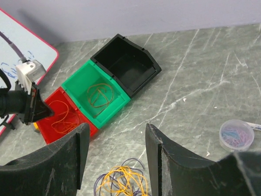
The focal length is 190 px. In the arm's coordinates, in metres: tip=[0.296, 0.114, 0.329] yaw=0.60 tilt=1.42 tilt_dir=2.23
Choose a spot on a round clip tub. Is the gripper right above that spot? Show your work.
Round clip tub: at (236, 134)
Going straight down, the gripper lands at: (173, 184)
Error right in the picture ≈ 0.139 m
Error up in the picture ≈ 0.078 m
Picture right, in the arm's axes = (cos(yaw), sin(yaw)) = (cos(0.60), sin(0.60)) = (0.825, 0.565)
Picture up, in the arm's axes = (-sin(yaw), cos(yaw)) = (-0.565, 0.825)
Move = error right * picture right + error up * picture up = 0.139 * (0.825, 0.565) + 0.078 * (-0.565, 0.825) = (0.071, 0.143) m
Goal = tip + move = (0.296, 0.114) + (0.071, 0.143) = (0.367, 0.257) m
Length of the move = sqrt(0.071^2 + 0.143^2) = 0.160 m
Lined up (within 0.02 m)? 0.160 >= 0.02, so no
